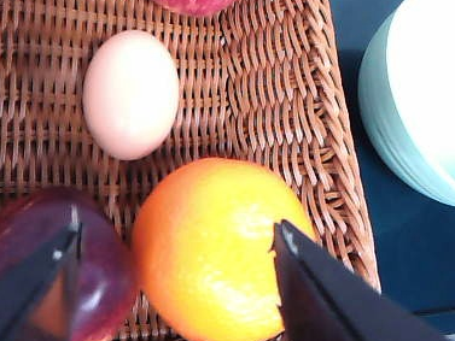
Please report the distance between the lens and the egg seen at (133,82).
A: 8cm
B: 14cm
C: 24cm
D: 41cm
C
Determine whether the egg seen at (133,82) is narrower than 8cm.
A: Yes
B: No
A
